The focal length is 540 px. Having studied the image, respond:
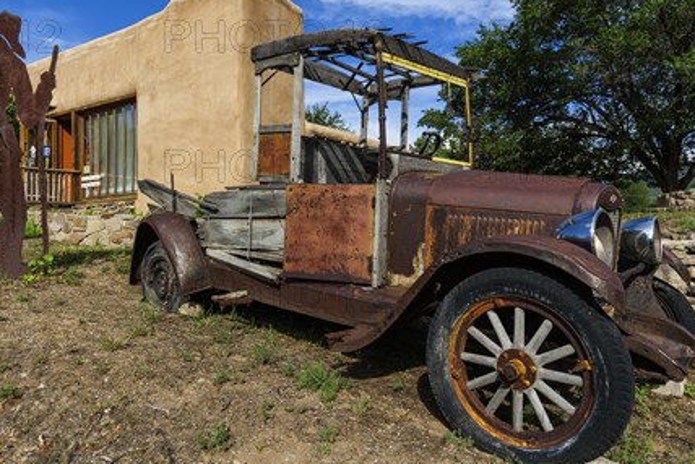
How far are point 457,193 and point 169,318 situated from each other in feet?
9.27

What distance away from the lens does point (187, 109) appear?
8.87m

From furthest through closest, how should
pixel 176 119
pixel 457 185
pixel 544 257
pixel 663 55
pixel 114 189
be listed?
pixel 663 55, pixel 114 189, pixel 176 119, pixel 457 185, pixel 544 257

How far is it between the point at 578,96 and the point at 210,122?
1074cm

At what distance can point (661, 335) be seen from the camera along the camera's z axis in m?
3.12

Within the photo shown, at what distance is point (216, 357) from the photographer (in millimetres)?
3932

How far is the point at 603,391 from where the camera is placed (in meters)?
2.49

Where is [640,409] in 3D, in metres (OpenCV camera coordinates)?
(1.84, 1.11, 3.55)

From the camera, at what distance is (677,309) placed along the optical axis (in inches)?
158

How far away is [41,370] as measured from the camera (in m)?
3.49

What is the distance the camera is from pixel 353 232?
3790 millimetres

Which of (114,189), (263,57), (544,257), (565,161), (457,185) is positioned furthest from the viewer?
(565,161)

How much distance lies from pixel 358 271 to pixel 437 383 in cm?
107

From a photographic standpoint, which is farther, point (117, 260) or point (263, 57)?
point (117, 260)

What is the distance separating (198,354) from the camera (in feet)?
13.0

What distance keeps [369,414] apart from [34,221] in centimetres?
973

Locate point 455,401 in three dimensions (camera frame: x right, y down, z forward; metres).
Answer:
(0.56, 0.88, 2.90)

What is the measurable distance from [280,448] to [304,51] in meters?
2.87

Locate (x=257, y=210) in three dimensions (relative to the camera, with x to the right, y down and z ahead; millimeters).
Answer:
(-748, -184, 4451)

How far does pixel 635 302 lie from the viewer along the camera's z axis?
11.4ft

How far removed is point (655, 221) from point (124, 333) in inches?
156

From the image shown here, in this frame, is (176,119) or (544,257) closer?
(544,257)

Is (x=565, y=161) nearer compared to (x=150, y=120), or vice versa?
(x=150, y=120)
